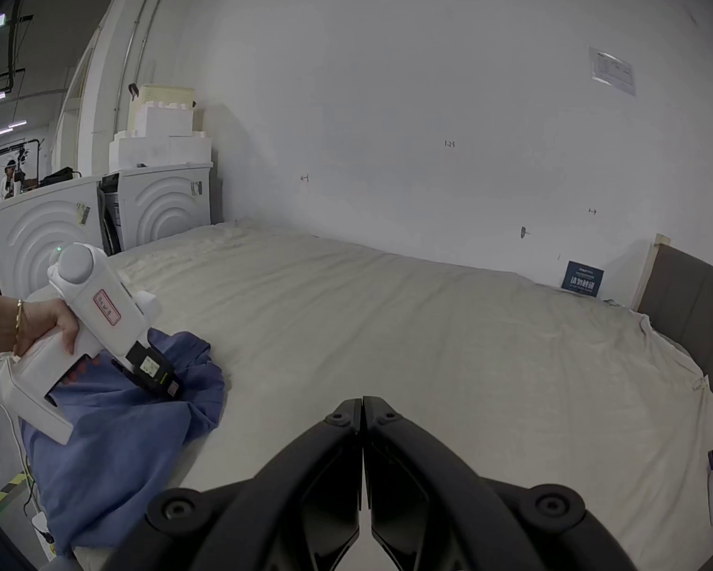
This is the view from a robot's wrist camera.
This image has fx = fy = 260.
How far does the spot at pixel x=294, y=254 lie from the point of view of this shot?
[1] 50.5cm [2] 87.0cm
[2] 87.0cm
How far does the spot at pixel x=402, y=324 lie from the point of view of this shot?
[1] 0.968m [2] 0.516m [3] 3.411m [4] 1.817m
[2] 0.516m
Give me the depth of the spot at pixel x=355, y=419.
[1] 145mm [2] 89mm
[2] 89mm
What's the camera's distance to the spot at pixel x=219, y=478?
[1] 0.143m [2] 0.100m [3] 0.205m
[3] 0.205m
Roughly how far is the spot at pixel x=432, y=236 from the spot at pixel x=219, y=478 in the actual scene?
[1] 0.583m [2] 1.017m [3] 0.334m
[2] 1.017m
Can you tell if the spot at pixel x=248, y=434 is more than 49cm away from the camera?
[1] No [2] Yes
[1] No
